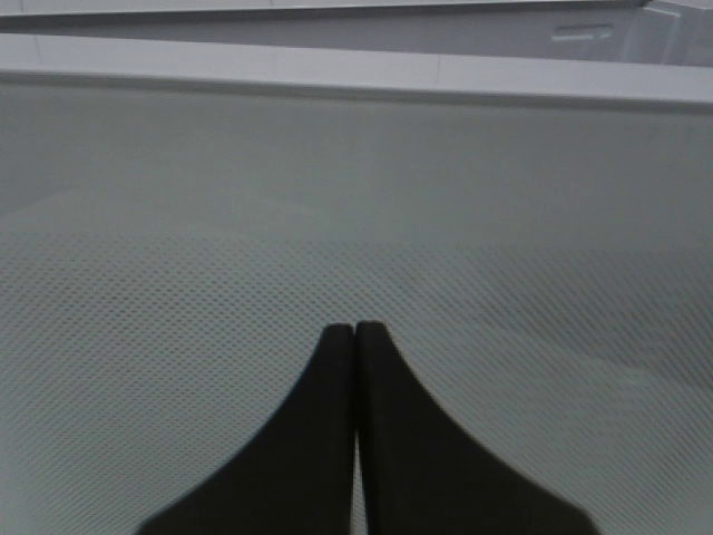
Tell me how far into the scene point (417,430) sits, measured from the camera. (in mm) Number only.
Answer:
78
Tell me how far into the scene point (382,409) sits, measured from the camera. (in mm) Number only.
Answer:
84
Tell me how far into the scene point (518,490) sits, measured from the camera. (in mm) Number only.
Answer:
63
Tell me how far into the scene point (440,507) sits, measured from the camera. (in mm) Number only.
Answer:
59
